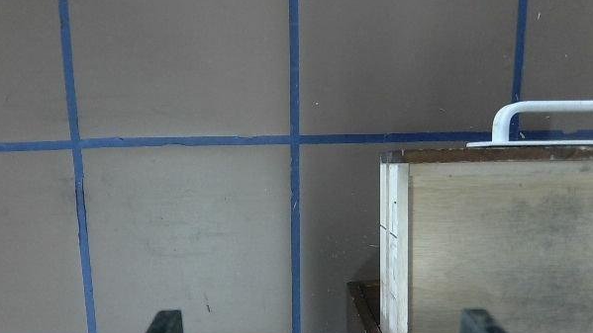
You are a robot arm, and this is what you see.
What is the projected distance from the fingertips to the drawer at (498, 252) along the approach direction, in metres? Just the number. 0.233
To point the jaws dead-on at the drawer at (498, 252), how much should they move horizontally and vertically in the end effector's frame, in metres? 0.163 right, then 0.052 down
